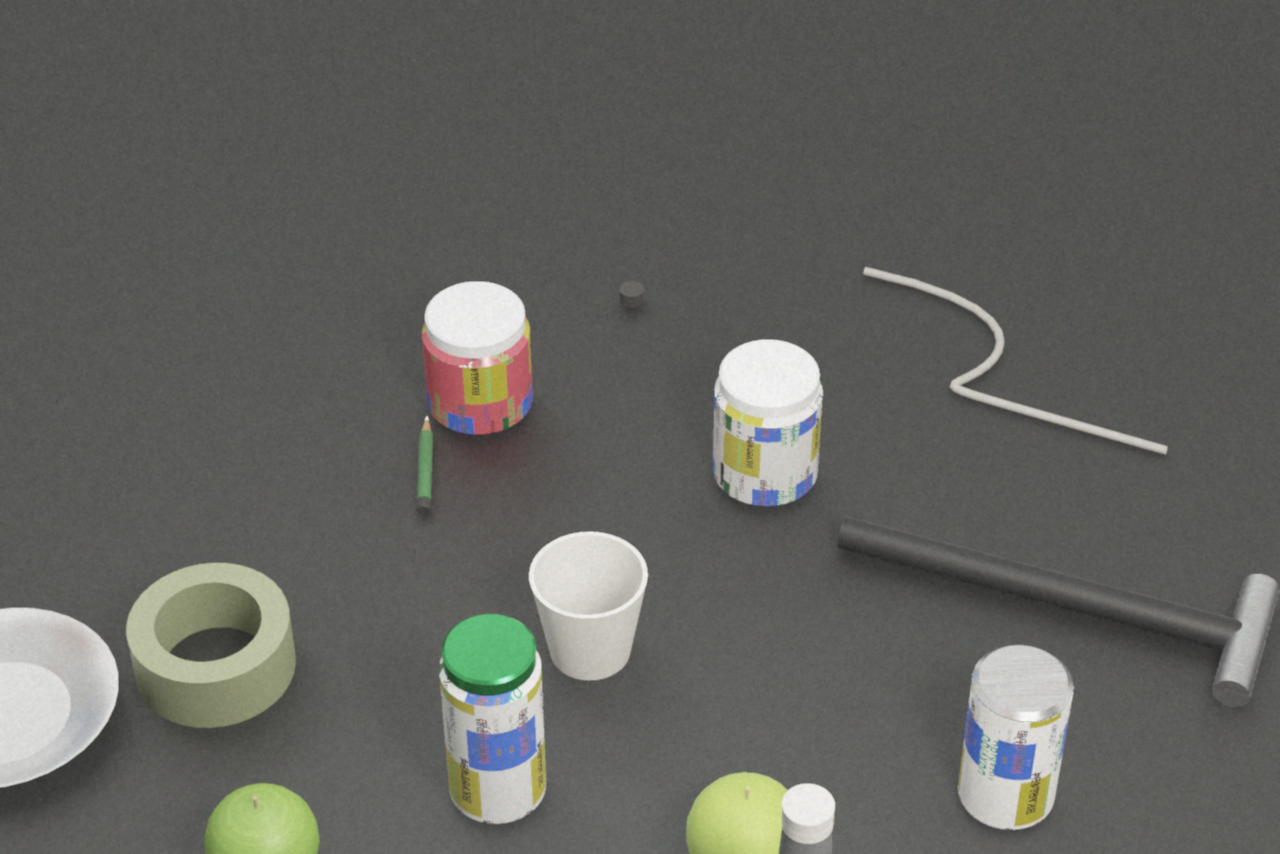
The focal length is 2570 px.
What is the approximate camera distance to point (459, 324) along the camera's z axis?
198.5 cm

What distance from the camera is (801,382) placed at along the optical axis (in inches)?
75.52

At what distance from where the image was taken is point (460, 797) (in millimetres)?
1745

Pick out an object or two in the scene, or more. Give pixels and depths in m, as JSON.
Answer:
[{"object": "can", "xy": [1014, 736], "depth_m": 1.679}, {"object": "pen", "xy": [425, 469], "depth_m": 1.992}]

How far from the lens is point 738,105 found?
2.350 m

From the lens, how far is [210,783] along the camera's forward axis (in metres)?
1.782

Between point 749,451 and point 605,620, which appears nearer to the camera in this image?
point 605,620

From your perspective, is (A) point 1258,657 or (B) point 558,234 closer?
(A) point 1258,657

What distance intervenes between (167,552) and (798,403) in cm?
48.8

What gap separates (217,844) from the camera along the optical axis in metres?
1.675

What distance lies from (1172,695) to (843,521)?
0.897ft

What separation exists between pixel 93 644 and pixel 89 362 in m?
0.331

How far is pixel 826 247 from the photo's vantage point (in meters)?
2.202

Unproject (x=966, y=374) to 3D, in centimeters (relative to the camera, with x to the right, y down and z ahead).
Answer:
(26.3, -4.2, 207.5)

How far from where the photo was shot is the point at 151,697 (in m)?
1.819

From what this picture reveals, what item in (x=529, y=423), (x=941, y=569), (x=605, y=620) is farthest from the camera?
(x=529, y=423)

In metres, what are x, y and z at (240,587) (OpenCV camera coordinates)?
(-0.287, 0.115, 1.851)

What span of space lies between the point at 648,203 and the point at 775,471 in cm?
39.2
